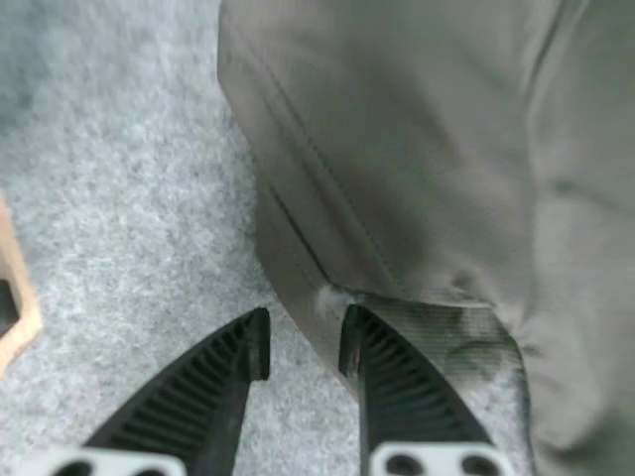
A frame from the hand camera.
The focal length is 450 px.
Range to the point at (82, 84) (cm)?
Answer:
13.9 centimetres
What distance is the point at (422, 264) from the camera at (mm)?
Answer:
144 millimetres
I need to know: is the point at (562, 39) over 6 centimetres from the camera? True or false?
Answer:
true
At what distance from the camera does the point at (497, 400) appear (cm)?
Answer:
15.2 centimetres
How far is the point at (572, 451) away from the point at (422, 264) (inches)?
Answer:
3.2 inches
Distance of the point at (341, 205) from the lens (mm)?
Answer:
140 millimetres
